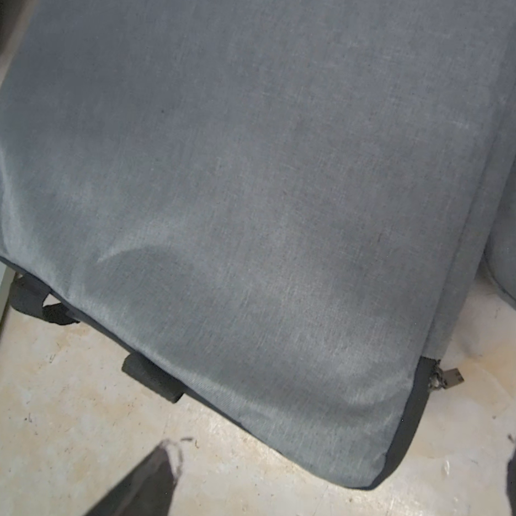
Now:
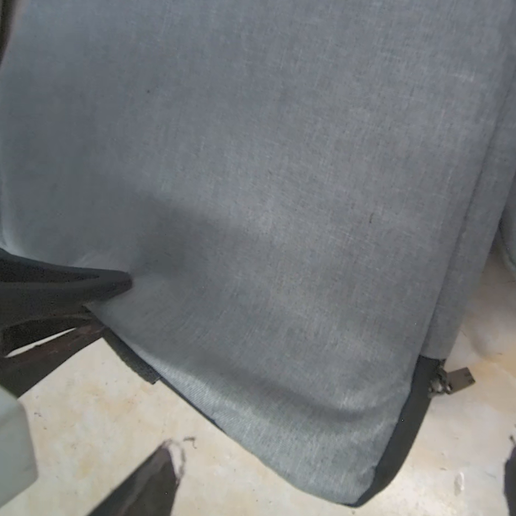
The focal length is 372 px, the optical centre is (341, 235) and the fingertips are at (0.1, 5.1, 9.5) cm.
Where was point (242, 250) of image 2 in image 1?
[255, 262]
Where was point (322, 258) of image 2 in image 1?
[334, 271]
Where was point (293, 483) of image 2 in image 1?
[314, 473]
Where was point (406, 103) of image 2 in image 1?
[412, 142]
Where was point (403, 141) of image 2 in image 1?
[409, 173]
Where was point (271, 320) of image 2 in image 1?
[283, 327]
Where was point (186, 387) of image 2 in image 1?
[212, 395]
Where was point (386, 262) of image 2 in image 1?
[393, 276]
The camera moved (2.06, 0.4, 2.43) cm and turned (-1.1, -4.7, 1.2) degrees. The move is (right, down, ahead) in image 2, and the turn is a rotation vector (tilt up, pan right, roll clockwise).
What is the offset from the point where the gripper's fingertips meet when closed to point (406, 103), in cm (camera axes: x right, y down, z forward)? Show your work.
Match in image 1: (412, 142)
Lens distortion: small
With the camera's turn undone = (412, 142) rotated by (1.1, 4.7, -1.2) degrees = (443, 131)
Shift in x = 443 - 406 = 37 px
Pixels from centre = 443 - 341 = 102 px
Depth = (focal length * move right - pixels from centre * move ahead) / shift = (372 * 2.06 - 102 * 2.43) / 37 = (766.32 - 247.86) / 37 = 518.46 / 37 = 14.0 cm
Right of the camera: about 2.4 cm
Down from the camera: about -4.7 cm
From the fingertips = (right, down, depth) - fingertips = (2.4, -4.7, 14.0) - (0.1, 5.1, 9.5) = (2.3, -9.8, 4.5) cm
Between the fingers? no
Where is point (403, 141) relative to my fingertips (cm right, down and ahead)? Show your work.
Match in image 1: (409, 173)
Lens distortion: small
With the camera's turn undone = (409, 173) rotated by (1.1, 4.7, -1.2) degrees = (440, 163)
Shift in x = 440 - 403 = 37 px
Pixels from centre = 440 - 341 = 99 px
Depth = (focal length * move right - pixels from centre * move ahead) / shift = (372 * 2.06 - 99 * 2.43) / 37 = (766.32 - 240.57) / 37 = 525.75 / 37 = 14.2 cm
Right of the camera: about 2.4 cm
Down from the camera: about -3.4 cm
From the fingertips = (right, down, depth) - fingertips = (2.4, -3.4, 14.2) - (0.1, 5.1, 9.5) = (2.3, -8.5, 4.7) cm
Between the fingers? no
